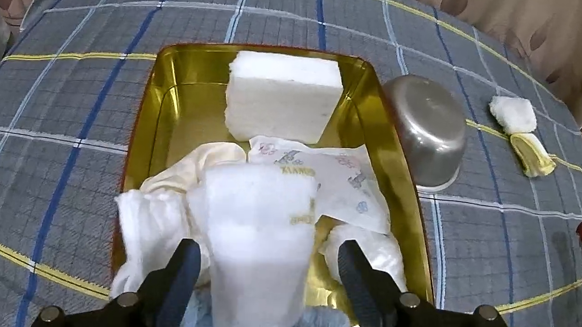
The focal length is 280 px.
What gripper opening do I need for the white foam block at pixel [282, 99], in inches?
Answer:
Approx. 2.9in.
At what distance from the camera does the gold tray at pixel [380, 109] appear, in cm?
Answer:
Approx. 20.3cm.
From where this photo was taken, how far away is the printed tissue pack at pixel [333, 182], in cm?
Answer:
Approx. 17.2cm.
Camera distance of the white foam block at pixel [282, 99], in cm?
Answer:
Approx. 18.1cm.
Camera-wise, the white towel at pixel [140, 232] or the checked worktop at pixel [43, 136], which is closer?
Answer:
The white towel.
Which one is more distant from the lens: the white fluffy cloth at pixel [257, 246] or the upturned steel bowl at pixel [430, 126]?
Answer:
The upturned steel bowl.
